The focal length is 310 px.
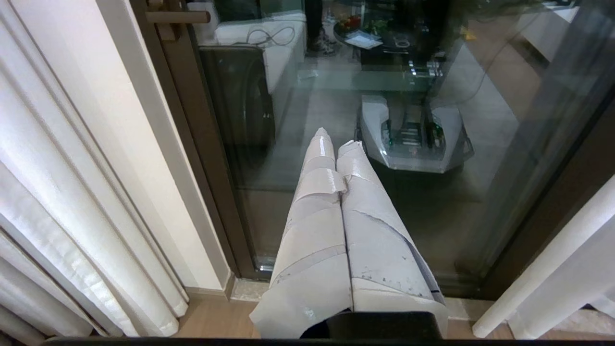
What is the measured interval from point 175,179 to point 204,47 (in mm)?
343

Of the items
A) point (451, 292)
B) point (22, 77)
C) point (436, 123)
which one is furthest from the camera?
point (451, 292)

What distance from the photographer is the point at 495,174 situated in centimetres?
86.2

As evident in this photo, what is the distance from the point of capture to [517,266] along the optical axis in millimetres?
1040

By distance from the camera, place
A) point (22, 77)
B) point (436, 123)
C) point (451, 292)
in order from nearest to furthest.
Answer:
point (22, 77)
point (436, 123)
point (451, 292)

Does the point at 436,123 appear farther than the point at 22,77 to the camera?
Yes

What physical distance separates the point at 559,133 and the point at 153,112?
95.7 cm

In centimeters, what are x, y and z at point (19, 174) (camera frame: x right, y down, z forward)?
(-57.5, -1.4, 60.5)

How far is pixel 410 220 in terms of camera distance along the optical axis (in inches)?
40.82

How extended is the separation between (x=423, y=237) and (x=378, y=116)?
546mm

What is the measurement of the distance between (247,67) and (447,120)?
0.496 m

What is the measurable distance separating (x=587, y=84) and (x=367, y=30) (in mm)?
486

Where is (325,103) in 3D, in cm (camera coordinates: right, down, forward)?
(4.1, -18.8, 75.3)

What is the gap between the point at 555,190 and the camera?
0.800m

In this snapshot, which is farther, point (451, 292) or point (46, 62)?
point (451, 292)

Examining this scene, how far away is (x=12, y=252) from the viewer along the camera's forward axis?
2.625 feet

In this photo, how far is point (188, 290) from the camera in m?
1.259

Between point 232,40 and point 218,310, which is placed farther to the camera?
point 218,310

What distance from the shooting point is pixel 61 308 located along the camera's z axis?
106.0cm

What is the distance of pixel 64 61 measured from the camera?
58.0cm

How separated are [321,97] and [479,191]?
21.95 inches

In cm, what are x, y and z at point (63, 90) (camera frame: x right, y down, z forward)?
(-50.4, -18.7, 62.5)

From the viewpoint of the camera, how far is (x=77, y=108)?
65.3cm
